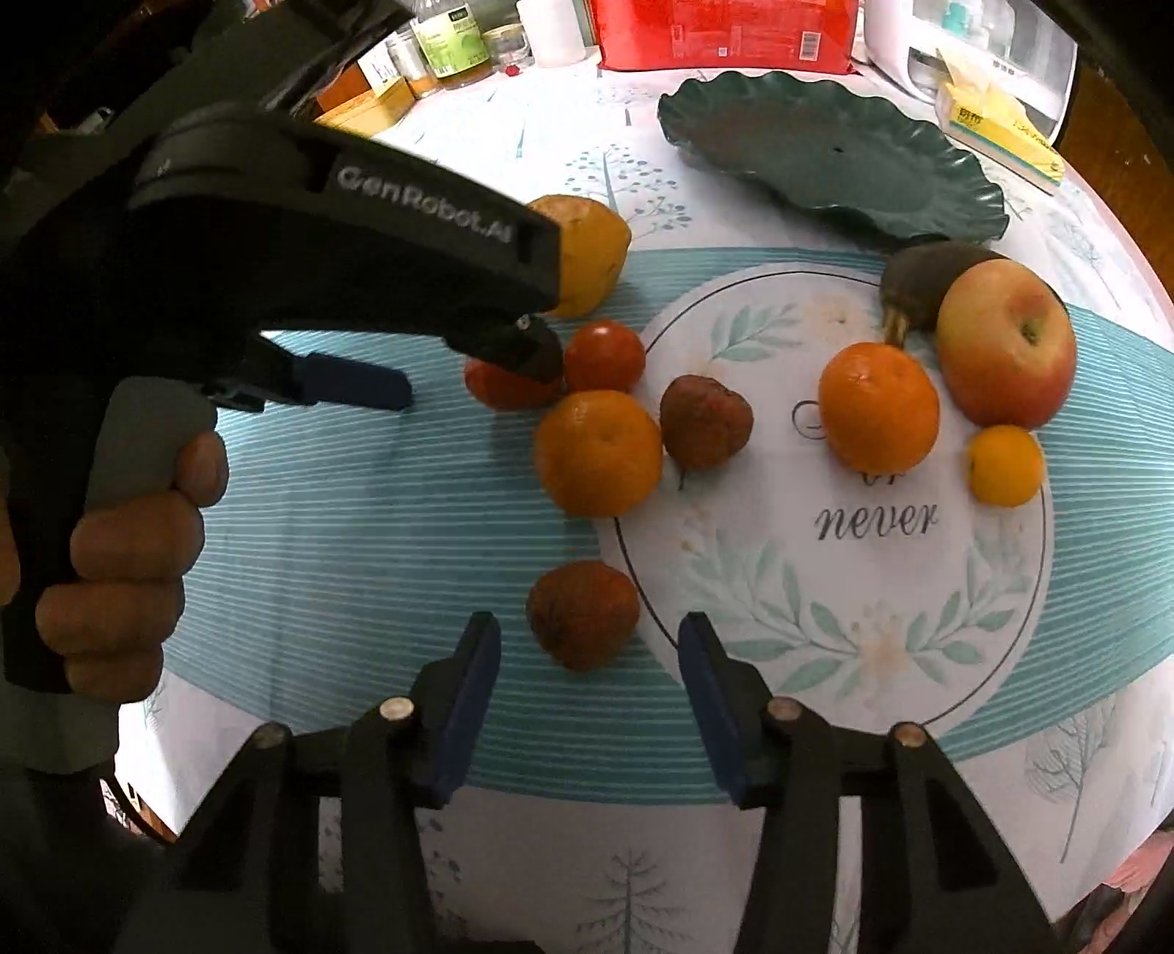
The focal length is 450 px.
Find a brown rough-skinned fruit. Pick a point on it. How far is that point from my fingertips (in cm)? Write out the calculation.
Where the fingertips would meet: pixel (592, 628), depth: about 12.9 cm
Brown rough-skinned fruit: pixel (580, 607), depth: about 12.0 cm
Ahead = object depth - fingertip depth = 12.0 - 12.9 = -0.9 cm
Right of the fingertips: about -0.3 cm
Down from the fingertips: about -0.9 cm
Distance = sqrt(ahead^2 + right^2 + down^2) = sqrt((-0.9)^2 + (-0.3)^2 + (-0.9)^2) = 1.3 cm
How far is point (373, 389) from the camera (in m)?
0.16
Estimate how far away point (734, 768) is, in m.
0.07
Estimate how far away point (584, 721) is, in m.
0.13
